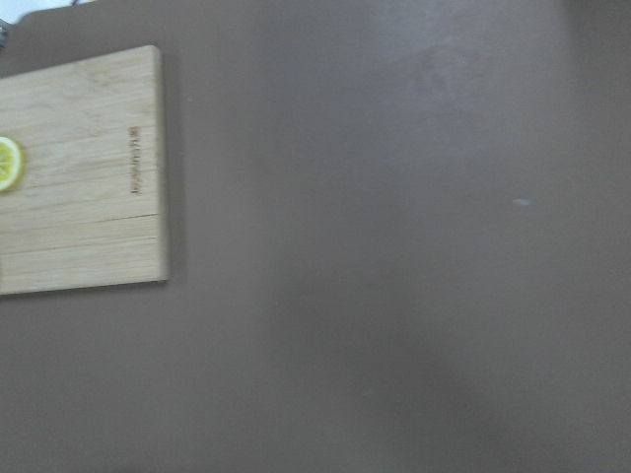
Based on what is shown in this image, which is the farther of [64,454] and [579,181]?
[64,454]

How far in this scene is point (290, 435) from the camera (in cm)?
40.6

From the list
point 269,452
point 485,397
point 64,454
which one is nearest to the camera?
point 485,397

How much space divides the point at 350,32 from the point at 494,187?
0.196m

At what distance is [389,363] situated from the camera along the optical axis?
0.397 metres

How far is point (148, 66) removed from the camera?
0.442 metres

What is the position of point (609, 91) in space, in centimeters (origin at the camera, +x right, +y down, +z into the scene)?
(24.6, -12.1, 38.1)

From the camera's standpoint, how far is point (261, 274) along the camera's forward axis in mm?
423

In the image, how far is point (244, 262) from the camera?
42.6 centimetres

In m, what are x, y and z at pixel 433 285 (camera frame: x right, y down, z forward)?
(0.102, 0.044, 0.399)

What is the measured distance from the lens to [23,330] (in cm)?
45.4

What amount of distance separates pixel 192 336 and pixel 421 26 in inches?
14.08

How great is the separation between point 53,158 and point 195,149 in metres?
0.142

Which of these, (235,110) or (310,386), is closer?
(310,386)

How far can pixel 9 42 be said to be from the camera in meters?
0.476

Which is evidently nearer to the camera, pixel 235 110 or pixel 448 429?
pixel 448 429

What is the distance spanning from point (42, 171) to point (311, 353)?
1.038 ft

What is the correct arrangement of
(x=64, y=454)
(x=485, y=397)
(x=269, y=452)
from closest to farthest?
(x=485, y=397) < (x=269, y=452) < (x=64, y=454)

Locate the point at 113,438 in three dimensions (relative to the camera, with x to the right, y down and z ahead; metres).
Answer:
(-0.192, 0.193, 0.431)

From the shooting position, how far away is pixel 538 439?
368mm

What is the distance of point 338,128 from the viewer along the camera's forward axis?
0.422 metres

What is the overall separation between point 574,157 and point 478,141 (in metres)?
0.078

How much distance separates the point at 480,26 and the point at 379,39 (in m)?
0.091
